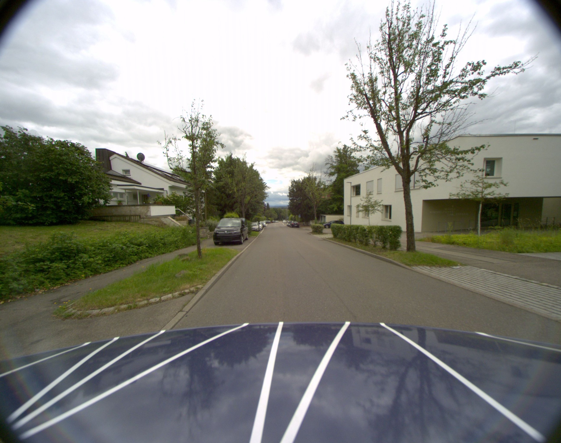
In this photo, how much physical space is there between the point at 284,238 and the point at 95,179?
14013 millimetres

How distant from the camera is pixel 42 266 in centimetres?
564

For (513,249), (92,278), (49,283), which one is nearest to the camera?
(49,283)

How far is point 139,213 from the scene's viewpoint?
14.6 m

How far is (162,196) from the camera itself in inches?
866

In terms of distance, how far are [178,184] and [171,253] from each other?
50.2 feet

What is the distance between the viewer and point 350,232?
1260 centimetres

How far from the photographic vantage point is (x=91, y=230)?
10.9 meters

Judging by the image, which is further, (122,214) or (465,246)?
(122,214)

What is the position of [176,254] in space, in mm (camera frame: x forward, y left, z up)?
(10485, 5600, -1625)

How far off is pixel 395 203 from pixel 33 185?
95.5 ft

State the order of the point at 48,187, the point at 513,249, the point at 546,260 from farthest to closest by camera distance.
the point at 48,187 > the point at 513,249 > the point at 546,260

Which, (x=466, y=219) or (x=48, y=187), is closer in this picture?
(x=48, y=187)

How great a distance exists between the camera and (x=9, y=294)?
4137 millimetres

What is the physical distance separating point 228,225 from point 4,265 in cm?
1083

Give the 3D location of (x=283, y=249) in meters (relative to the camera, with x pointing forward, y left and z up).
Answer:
(11.28, -0.09, -1.50)

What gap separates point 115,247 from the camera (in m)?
7.33

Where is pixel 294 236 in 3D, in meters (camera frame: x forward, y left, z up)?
(21.06, -1.35, -1.32)

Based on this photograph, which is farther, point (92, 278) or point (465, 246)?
point (465, 246)

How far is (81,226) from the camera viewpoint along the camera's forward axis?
1226 cm

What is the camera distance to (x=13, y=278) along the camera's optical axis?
444cm

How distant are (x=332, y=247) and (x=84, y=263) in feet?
35.8

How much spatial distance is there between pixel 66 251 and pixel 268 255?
671 cm
